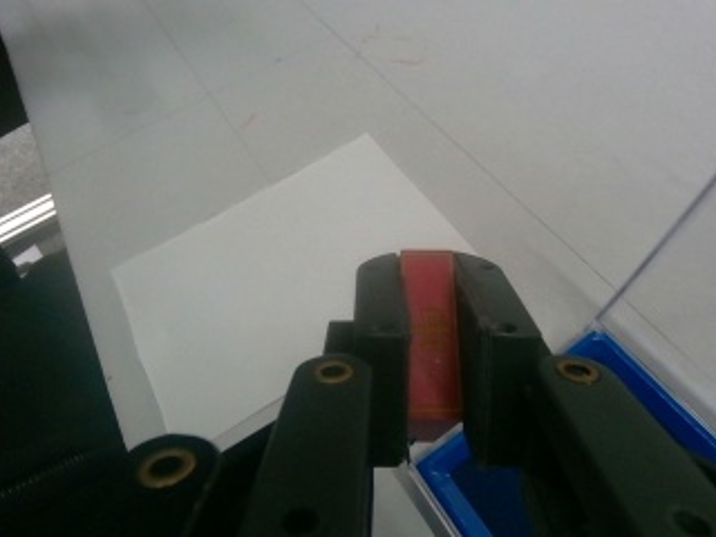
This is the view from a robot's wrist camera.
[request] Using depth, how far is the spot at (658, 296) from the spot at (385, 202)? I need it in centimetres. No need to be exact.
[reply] 13 cm
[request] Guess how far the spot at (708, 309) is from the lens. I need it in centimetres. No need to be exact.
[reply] 18 cm
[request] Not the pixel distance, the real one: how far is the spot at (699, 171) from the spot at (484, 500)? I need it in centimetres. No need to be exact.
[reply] 18 cm
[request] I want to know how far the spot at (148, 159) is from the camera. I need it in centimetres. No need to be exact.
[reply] 28 cm
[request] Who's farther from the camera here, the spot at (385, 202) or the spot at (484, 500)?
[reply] the spot at (385, 202)
